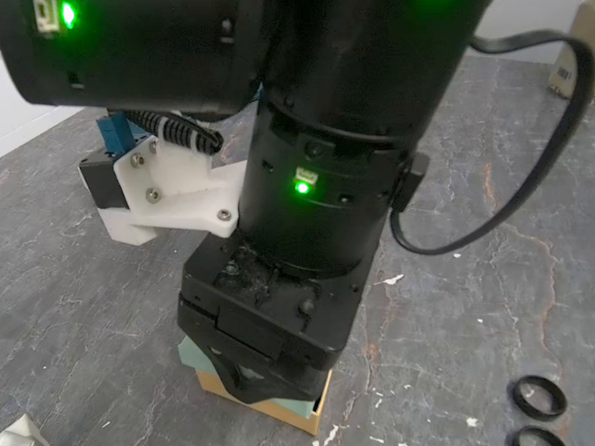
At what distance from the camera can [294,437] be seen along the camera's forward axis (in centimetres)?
23.3

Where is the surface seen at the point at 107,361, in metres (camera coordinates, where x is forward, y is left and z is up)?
(0.263, 0.138, -0.095)

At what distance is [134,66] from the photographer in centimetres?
9.1

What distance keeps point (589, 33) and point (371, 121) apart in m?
0.457

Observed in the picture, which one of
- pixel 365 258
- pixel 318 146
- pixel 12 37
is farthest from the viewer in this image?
pixel 365 258

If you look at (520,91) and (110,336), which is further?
(520,91)

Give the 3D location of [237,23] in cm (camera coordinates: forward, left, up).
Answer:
(9.3, 1.5, 4.4)

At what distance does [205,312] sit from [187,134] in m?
0.074

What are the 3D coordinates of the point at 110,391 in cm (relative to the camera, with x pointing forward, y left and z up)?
(24.7, 12.8, -10.8)

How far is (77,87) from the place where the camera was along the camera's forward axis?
91 mm

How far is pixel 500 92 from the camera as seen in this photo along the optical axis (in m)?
0.531

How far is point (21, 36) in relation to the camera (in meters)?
0.078

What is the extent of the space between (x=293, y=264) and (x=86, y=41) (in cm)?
9.8

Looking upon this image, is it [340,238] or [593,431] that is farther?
[593,431]

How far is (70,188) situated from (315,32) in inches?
16.18

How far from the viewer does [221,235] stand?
163mm

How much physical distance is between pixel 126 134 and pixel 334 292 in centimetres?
11.7

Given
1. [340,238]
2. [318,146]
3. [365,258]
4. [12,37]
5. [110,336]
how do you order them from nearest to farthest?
1. [12,37]
2. [318,146]
3. [340,238]
4. [365,258]
5. [110,336]

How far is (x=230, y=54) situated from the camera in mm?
97

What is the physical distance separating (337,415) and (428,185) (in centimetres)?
23.4

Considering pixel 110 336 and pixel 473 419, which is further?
pixel 110 336

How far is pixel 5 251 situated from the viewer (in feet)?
1.132

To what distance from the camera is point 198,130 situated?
0.549ft
